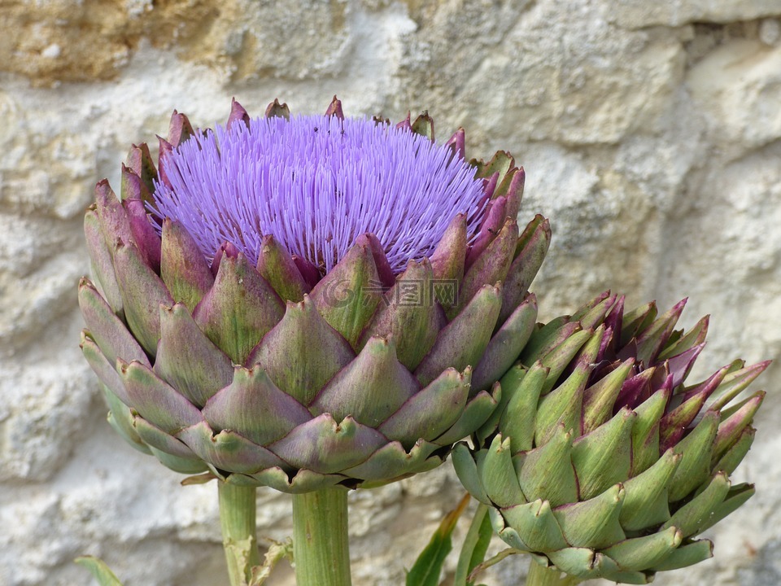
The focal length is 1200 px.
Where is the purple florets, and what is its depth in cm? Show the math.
Position in the image: (319, 189)
Endpoints: (158, 184), (482, 194)
Size in pixels = √((482 − 158)² + (194 − 184)²) = 324 px
Actual size ≈ 9.0 cm
Distance = focal length × actual size / size in pixels = 1200 × 9.0 / 324 = 33.3 cm
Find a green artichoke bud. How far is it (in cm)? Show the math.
Position in the image: (307, 297)
Endpoints: (85, 320), (538, 268)
Size in pixels = √((538 − 85)² + (320 − 268)²) = 456 px
Actual size ≈ 11.7 cm
Distance = focal length × actual size / size in pixels = 1200 × 11.7 / 456 = 30.8 cm
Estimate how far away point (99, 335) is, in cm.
31.8
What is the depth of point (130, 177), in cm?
32.9
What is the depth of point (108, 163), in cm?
42.9
